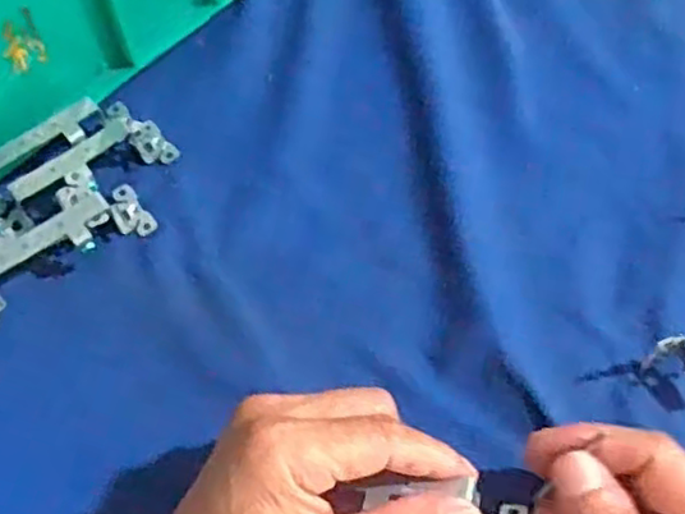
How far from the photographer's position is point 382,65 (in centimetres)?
47.7

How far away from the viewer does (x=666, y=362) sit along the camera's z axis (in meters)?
0.40

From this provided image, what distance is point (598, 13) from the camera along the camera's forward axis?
498 mm

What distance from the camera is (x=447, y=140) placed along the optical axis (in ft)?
1.48

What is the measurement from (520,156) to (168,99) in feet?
0.67

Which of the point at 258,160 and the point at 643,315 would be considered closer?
the point at 643,315

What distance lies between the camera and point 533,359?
39.6cm

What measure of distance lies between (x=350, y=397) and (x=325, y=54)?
23.9 centimetres

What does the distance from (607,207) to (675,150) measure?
5.3 cm

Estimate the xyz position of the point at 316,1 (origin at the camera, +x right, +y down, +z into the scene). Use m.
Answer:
(-0.016, -0.158, 0.503)

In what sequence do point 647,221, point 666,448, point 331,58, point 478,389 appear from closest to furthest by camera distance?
1. point 666,448
2. point 478,389
3. point 647,221
4. point 331,58

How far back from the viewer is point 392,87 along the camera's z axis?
46.9 centimetres

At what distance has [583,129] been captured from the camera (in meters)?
0.46

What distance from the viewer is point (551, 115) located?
0.47 meters

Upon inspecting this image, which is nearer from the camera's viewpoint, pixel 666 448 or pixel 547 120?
pixel 666 448

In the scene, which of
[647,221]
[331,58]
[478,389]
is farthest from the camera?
[331,58]

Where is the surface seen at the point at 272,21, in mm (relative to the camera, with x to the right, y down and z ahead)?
(-43, -145, 498)

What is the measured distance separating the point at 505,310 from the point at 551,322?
0.076 ft

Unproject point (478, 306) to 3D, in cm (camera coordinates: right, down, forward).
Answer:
(6.8, 2.5, 40.9)

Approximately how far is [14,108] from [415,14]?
23.9 cm

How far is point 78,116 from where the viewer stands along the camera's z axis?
16.96 inches

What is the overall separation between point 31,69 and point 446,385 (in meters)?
0.27
